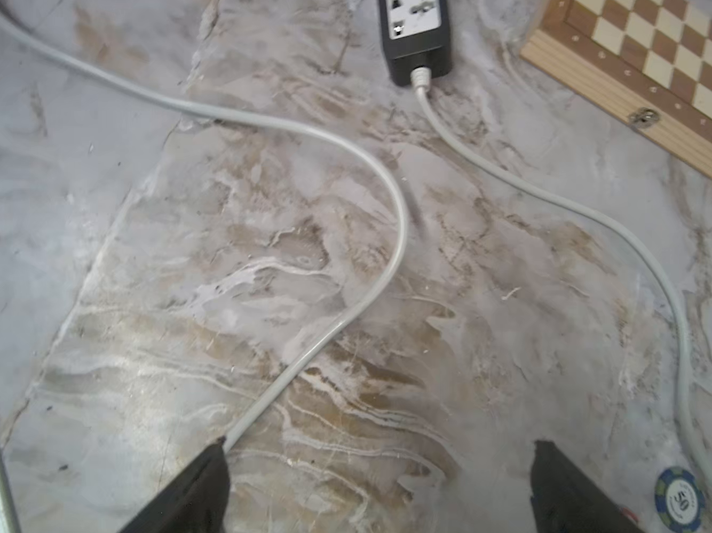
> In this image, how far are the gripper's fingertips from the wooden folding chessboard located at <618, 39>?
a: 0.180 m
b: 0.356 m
b: 0.356 m
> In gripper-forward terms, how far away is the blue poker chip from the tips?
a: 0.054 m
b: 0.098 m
b: 0.098 m
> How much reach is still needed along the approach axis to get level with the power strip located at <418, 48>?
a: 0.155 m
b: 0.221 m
b: 0.221 m
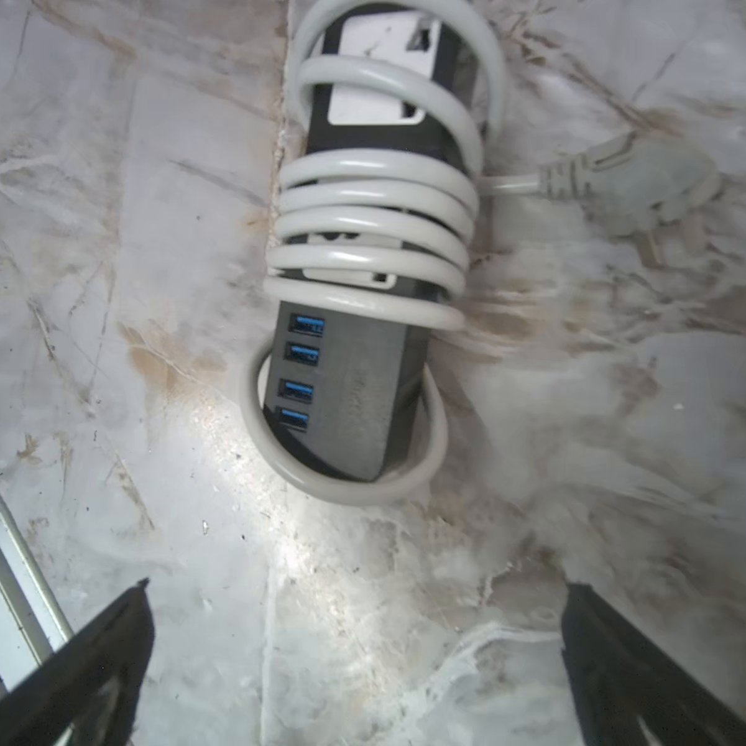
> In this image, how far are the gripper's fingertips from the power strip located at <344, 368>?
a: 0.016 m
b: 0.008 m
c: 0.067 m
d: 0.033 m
c: 0.067 m
